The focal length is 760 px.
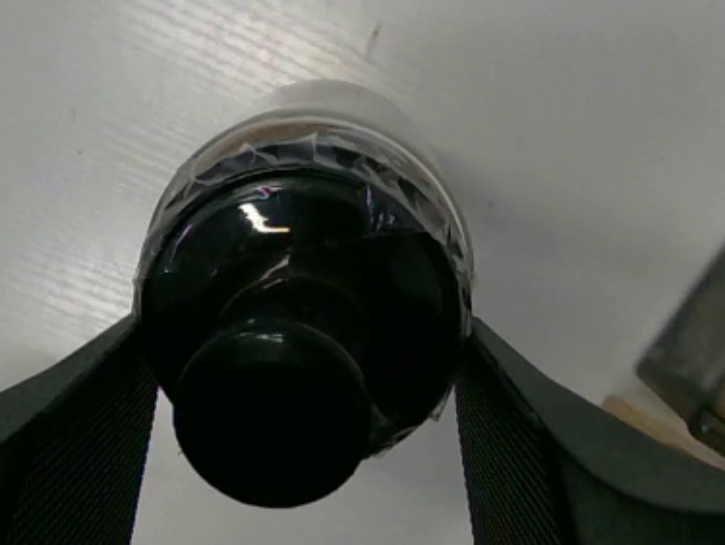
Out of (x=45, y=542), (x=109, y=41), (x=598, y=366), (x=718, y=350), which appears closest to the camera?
(x=45, y=542)

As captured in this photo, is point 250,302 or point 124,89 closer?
point 250,302

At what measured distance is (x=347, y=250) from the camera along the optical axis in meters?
0.116

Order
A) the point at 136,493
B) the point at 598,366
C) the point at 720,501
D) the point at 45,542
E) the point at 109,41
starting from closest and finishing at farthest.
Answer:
1. the point at 720,501
2. the point at 45,542
3. the point at 136,493
4. the point at 109,41
5. the point at 598,366

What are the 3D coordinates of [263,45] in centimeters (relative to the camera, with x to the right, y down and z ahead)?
(-4.0, -9.3, 30.3)

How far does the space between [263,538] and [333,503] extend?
0.035 m

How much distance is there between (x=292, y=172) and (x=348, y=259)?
1.7 centimetres

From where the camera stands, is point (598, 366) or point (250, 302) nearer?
point (250, 302)

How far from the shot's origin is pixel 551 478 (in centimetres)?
8.5

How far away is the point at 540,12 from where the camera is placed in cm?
30.2

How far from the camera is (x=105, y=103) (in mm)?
305

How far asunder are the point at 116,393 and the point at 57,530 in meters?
0.028

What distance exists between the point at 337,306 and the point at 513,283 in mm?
223

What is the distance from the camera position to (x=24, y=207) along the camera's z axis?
0.313 meters

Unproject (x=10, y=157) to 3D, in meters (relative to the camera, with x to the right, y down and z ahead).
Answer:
(-0.147, -0.048, 0.309)

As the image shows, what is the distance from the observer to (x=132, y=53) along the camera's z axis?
302mm

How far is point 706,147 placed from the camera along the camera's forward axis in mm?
314

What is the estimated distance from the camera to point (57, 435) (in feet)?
0.313

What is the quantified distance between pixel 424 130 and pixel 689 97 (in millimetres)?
109

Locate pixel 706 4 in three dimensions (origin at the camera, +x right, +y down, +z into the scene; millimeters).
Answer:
(139, -108, 303)

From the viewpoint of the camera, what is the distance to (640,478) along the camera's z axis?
7.5 centimetres

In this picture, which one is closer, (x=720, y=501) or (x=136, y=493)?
(x=720, y=501)

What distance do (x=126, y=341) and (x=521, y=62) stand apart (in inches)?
9.01
